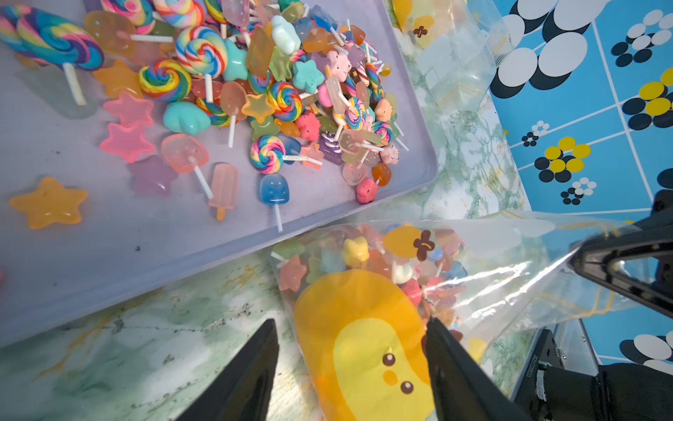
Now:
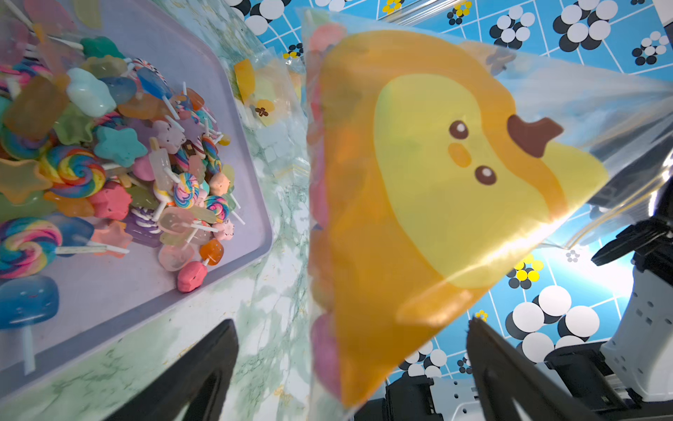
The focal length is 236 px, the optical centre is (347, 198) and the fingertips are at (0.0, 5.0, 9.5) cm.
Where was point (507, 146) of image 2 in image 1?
out of view
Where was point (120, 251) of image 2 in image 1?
[317, 163]
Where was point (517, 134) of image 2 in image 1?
out of view
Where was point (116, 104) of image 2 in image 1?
[301, 41]
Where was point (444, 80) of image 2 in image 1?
out of view
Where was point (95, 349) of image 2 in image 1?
[311, 227]
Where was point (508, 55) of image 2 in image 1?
out of view
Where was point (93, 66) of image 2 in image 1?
[285, 13]
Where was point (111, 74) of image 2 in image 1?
[296, 17]
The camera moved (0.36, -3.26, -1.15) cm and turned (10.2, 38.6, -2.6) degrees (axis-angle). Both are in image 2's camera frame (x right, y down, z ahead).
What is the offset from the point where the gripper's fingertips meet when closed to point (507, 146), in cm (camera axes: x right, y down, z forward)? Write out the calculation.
Same point in image 1: out of view, so can't triangulate
Depth ≈ 9.9 cm
Right of the camera ≈ 6.7 cm
Down from the camera ≈ -2.0 cm
Offset = (right, down, depth) - fingertips = (6.7, -2.0, 9.9) - (0.0, 5.0, 9.5) = (6.7, -7.0, 0.4) cm
Between the fingers? no
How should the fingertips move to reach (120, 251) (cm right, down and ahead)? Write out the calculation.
Same point in image 1: (317, 163)
Lens distortion: small, but non-square pixels can throw off triangulation
Depth ≈ 15.1 cm
Right of the camera ≈ -14.6 cm
Down from the camera ≈ 3.2 cm
Offset = (right, down, depth) - fingertips = (-14.6, 3.2, 15.1) - (0.0, 5.0, 9.5) = (-14.6, -1.8, 5.6) cm
Between the fingers? no
